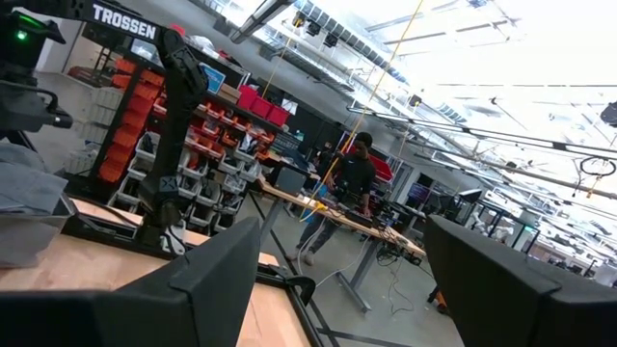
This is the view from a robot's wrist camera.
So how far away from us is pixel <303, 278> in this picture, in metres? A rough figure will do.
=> Roughly 0.8 m from the viewpoint.
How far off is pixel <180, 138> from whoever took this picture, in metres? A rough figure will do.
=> Approximately 0.6 m.
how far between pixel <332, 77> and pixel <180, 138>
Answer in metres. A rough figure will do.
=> About 4.5 m apart.
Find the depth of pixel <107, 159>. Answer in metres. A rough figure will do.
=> I'd estimate 2.2 m.
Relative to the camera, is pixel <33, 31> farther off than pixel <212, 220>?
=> No.
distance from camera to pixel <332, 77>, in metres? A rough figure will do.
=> I'd estimate 4.9 m.
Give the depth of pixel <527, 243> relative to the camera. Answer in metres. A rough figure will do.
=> Roughly 4.6 m.
